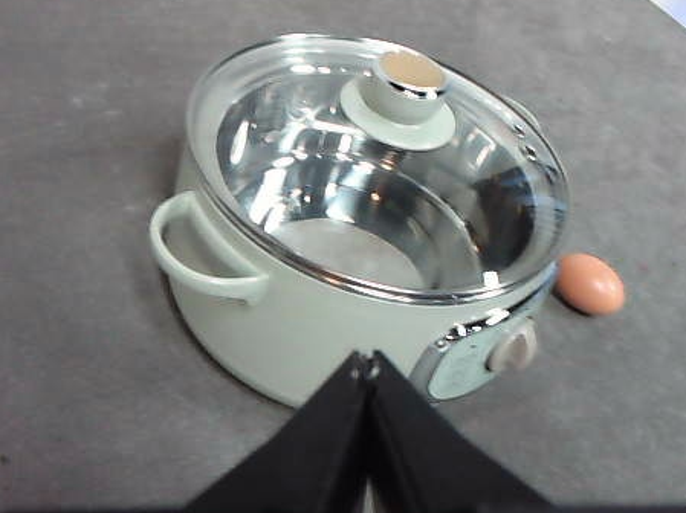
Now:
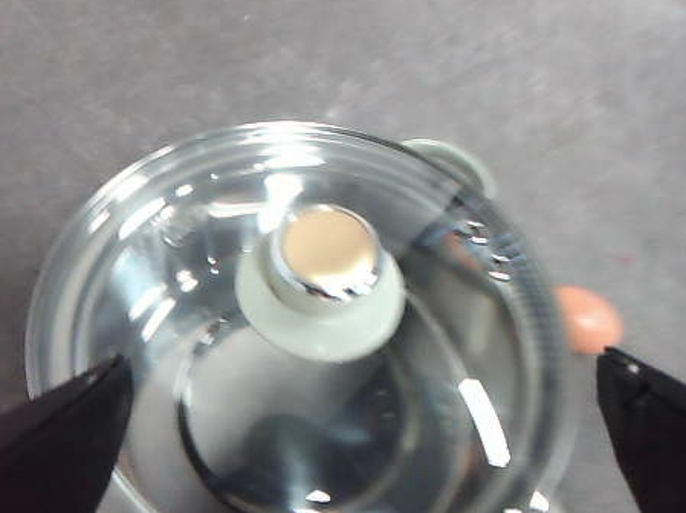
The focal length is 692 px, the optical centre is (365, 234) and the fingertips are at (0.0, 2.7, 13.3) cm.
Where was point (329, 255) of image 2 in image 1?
[410, 76]
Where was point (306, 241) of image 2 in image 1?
[397, 65]
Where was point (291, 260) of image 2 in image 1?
[385, 68]
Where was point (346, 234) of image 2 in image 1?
[424, 70]
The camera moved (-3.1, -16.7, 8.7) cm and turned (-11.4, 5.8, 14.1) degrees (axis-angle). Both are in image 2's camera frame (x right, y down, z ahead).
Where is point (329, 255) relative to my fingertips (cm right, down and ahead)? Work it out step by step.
Same point in image 1: (410, 76)
Lens distortion: small
Corrected for the turn = (410, 76) rotated by (11.4, -5.8, -14.1) degrees = (281, -75)
Parallax in y = -75 - 255 = -330 px
Pixels from centre = -75 - 234 = -309 px
Depth = (focal length * move down - pixels from centre * move ahead) / parallax = (692 * (-16.7) - (-309) * 8.7) / (-330) = (-11556.4 - (-2688.3)) / (-330) = -8868.1 / (-330) = 26.9 cm
Right of the camera = (x - centre x) * depth / focal length = (329 - 365) * 26.9 / 692 = -1.4 cm
Down from the camera = (y - centre y) * depth / focal length = (255 - 234) * 26.9 / 692 = 0.8 cm
Offset = (right, down, depth) - fingertips = (-1.4, 0.8, 26.9) - (0.0, 2.7, 13.3) = (-1.4, -1.9, 13.6) cm
Between the fingers? no
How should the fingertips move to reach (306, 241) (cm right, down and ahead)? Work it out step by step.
Same point in image 1: (397, 65)
Lens distortion: small
Corrected for the turn = (397, 65) rotated by (11.4, -5.8, -14.1) degrees = (264, -84)
Parallax in y = -84 - 241 = -325 px
Pixels from centre = -84 - 234 = -318 px
Depth = (focal length * move down - pixels from centre * move ahead) / parallax = (692 * (-16.7) - (-318) * 8.7) / (-325) = (-11556.4 - (-2766.6)) / (-325) = -8789.8 / (-325) = 27.0 cm
Right of the camera = (x - centre x) * depth / focal length = (306 - 365) * 27.0 / 692 = -2.3 cm
Down from the camera = (y - centre y) * depth / focal length = (241 - 234) * 27.0 / 692 = 0.3 cm
Offset = (right, down, depth) - fingertips = (-2.3, 0.3, 27.0) - (0.0, 2.7, 13.3) = (-2.3, -2.4, 13.7) cm
Between the fingers? no
